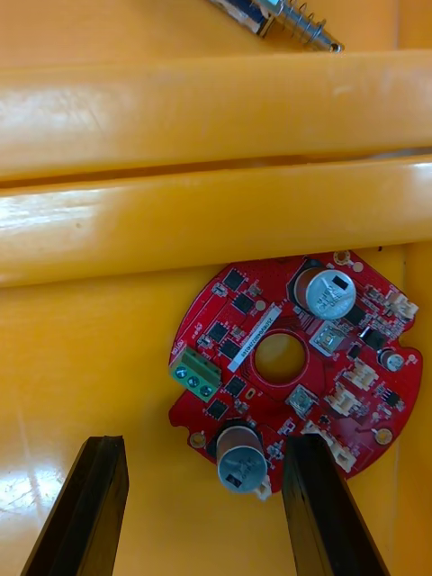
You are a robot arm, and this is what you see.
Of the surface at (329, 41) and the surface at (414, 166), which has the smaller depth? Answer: the surface at (414, 166)
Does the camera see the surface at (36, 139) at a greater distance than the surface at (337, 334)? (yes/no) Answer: no
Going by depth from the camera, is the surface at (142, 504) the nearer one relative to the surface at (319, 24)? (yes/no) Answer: no
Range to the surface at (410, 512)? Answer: 14.9 centimeters
